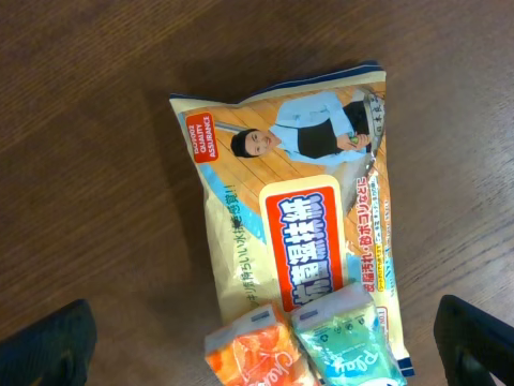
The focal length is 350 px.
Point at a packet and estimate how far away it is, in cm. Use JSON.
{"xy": [301, 133], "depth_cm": 20.6}
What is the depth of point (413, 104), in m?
0.24
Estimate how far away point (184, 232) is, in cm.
24.8
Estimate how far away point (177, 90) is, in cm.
23.2
